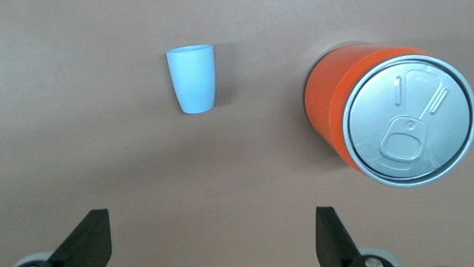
Input: how much further forward from the gripper tips to the cup at (191, 63)
Output: 15.8 in
Input: Relative to the gripper's current aim, how far over and up or down is the cup at (191, 63)?
Output: left: 2.2 in; up: 1.9 in
Input: How far must the arm move sideways so the gripper is aligned with the grey pull-tab lid at (410, 119)?
Output: right: 8.8 in
Input: How far past the fingertips, in the pointing direction, is the grey pull-tab lid at (410, 119)?
Output: 10.2 in
